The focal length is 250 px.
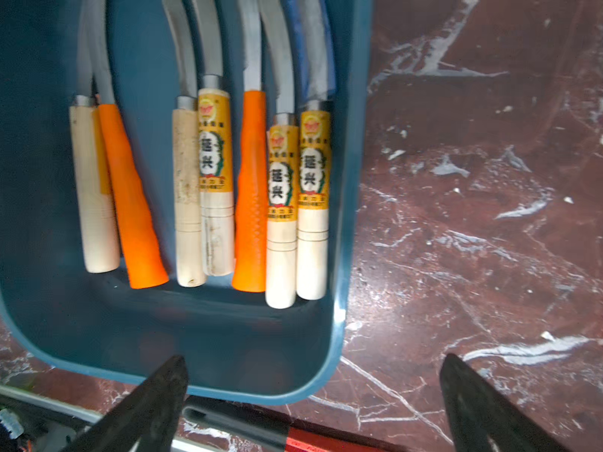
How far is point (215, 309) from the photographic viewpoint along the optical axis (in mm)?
231

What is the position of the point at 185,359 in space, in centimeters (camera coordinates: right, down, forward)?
(-8.4, 9.2, 19.2)

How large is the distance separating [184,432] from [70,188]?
0.258 metres

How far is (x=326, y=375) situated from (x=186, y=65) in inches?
8.57

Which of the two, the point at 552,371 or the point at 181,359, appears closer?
the point at 181,359

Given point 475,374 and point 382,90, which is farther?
point 382,90

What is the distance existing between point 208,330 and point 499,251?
0.239 m

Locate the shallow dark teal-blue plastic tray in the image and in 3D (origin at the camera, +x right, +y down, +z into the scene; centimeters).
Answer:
(341, 234), at (2.1, 0.4, 13.3)

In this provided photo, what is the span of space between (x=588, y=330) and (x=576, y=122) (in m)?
0.147

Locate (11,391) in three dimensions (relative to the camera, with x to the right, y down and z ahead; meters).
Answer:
(-0.342, 0.183, 0.319)

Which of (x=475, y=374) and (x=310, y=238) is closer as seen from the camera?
(x=475, y=374)

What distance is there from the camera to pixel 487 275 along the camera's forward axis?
0.632 ft

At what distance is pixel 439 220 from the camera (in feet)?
0.626

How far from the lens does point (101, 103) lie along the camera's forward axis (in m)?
0.211

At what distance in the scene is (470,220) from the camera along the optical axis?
0.612 ft

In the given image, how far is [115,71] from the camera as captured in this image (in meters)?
0.211

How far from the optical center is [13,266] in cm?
19.4

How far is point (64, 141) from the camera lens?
0.711 feet
